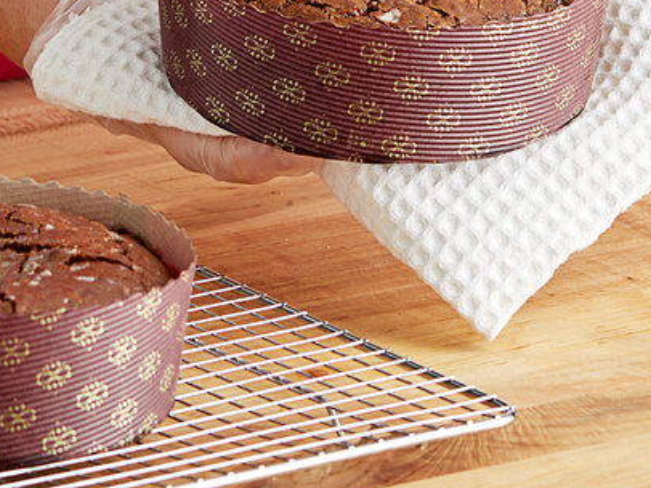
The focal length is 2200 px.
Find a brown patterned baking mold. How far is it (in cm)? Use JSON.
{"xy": [380, 61], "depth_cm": 84.0}
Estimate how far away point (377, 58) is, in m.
0.840
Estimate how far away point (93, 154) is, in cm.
108.5
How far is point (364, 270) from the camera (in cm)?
97.6
